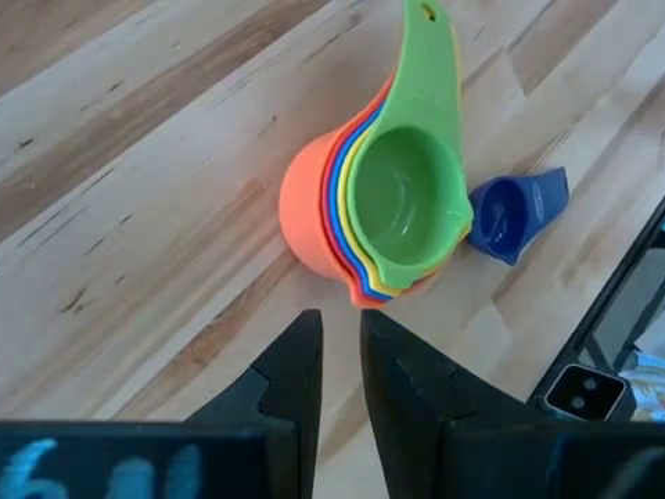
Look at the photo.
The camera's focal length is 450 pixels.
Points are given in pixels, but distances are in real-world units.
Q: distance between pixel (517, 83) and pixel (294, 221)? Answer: 220mm.
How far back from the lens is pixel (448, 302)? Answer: 307mm.
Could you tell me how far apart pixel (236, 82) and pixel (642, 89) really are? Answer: 388mm.
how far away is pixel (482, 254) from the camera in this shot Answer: 323mm.
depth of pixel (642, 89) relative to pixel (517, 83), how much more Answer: 88mm.
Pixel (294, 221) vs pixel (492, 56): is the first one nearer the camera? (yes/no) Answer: Yes.
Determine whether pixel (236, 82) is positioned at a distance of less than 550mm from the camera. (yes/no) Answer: Yes.
